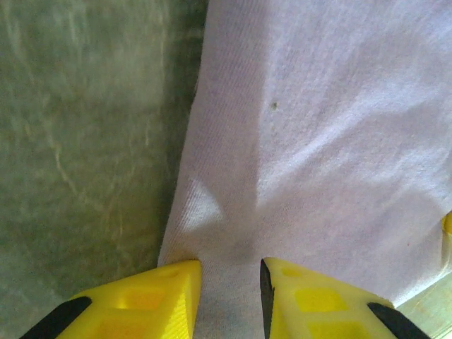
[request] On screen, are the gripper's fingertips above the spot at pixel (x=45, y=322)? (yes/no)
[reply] Yes
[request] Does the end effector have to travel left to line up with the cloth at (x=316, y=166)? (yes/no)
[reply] No
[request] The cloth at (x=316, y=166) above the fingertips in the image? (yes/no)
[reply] Yes
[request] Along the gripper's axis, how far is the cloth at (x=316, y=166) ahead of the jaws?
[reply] 0.8in
